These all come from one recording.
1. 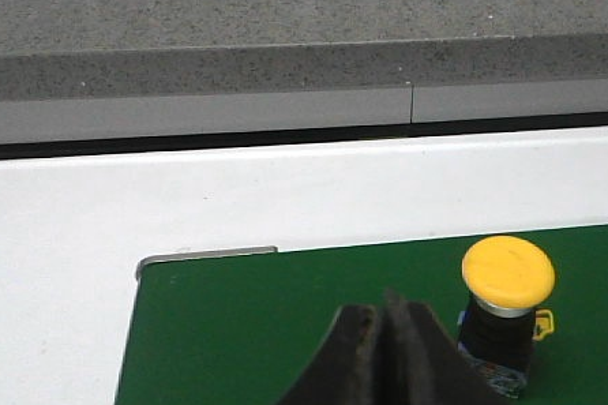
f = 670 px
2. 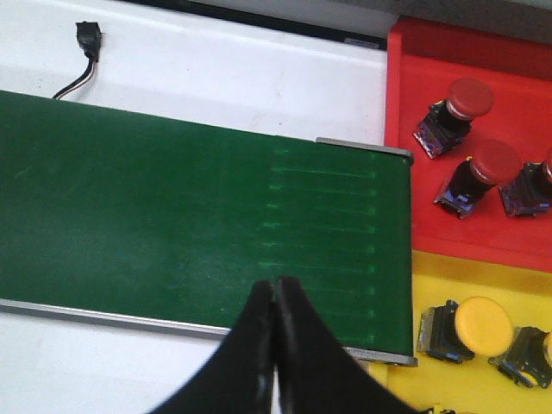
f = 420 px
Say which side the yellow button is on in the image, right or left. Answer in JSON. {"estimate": "right"}
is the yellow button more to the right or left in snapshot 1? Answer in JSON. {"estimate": "right"}
